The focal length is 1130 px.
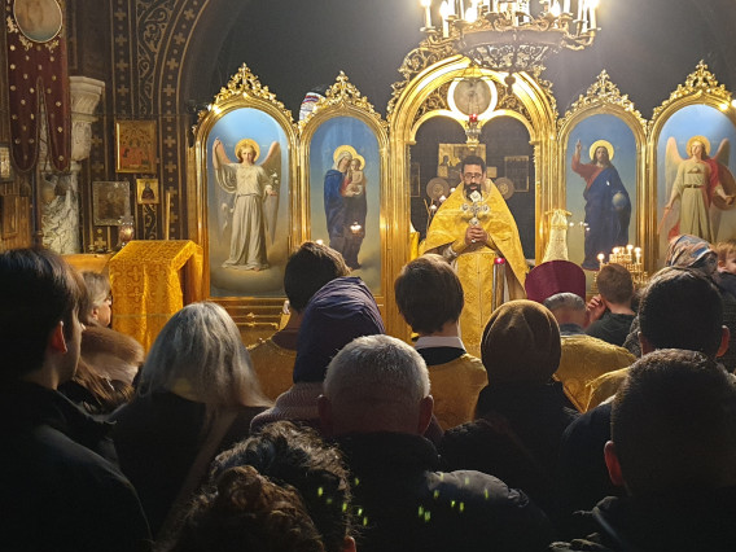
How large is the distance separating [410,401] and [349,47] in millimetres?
10133

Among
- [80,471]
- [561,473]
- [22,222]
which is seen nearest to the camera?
[80,471]

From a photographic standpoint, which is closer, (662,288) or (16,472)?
(16,472)

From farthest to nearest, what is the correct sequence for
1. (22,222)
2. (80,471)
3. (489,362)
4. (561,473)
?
(22,222) → (489,362) → (561,473) → (80,471)

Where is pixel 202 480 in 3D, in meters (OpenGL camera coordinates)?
(-0.41, -0.51, -2.87)

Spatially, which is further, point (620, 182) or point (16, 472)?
point (620, 182)

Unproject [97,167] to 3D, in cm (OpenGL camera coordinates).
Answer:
(-258, 104, -1112)

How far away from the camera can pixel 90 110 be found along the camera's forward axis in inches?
425

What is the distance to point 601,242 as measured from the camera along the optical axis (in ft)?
37.7

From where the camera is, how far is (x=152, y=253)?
327 inches

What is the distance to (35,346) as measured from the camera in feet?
6.81

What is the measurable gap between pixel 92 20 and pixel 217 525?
395 inches

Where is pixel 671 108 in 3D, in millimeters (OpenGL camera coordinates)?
(3079, 1705, -11256)

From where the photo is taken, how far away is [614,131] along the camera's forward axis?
1147 cm

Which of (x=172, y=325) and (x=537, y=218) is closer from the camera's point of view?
(x=172, y=325)

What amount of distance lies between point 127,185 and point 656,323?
8761 mm

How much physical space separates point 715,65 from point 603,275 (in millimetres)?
7280

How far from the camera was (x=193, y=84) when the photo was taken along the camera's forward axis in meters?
11.4

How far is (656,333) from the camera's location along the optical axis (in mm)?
2944

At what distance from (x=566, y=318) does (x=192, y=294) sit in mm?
4971

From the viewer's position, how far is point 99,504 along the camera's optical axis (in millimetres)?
1963

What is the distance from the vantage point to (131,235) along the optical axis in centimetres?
1084

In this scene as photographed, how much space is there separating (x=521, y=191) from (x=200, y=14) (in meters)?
3.72
